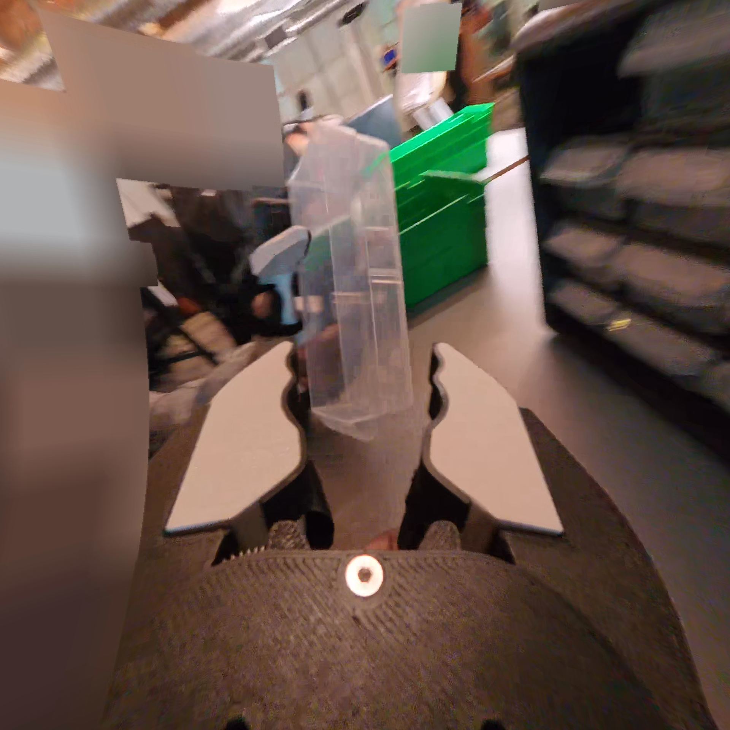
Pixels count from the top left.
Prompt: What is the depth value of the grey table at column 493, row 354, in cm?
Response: 30.0 cm

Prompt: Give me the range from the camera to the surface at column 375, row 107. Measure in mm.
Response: 813 mm

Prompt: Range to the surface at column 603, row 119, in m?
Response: 0.158 m

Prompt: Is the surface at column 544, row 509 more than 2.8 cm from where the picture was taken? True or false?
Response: true

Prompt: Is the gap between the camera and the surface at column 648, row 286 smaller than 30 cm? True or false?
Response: true

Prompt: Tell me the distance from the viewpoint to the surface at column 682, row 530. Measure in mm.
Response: 159 mm

